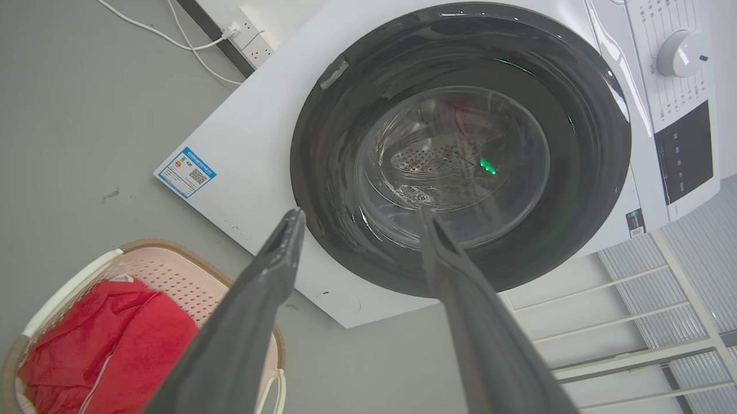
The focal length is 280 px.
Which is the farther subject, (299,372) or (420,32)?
(299,372)

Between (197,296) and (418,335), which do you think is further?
(418,335)

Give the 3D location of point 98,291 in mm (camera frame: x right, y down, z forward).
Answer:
(-370, 117, 372)

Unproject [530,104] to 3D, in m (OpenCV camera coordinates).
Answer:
(0.214, -0.136, 0.368)

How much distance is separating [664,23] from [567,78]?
7.30 inches

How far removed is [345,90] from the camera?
0.372 metres

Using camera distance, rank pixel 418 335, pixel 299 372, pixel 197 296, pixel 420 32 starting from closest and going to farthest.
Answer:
pixel 420 32
pixel 197 296
pixel 299 372
pixel 418 335

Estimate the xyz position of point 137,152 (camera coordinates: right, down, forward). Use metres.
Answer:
(-0.477, -0.112, 0.564)

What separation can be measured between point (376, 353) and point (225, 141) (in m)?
0.750

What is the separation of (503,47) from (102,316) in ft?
2.040

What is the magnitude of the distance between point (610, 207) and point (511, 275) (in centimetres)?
19.3

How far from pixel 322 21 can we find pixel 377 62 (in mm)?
88

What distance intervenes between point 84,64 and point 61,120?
6.48 inches

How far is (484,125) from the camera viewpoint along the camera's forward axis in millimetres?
435

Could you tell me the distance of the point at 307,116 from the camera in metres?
0.395

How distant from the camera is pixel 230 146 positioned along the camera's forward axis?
478 millimetres

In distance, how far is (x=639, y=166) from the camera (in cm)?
45.3

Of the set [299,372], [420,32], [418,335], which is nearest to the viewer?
[420,32]

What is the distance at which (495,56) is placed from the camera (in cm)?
33.3

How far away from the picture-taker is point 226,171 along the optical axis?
0.512 meters

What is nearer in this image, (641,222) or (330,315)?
(641,222)

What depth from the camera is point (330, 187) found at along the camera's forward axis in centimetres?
47.4

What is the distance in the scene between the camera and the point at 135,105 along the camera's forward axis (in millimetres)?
604
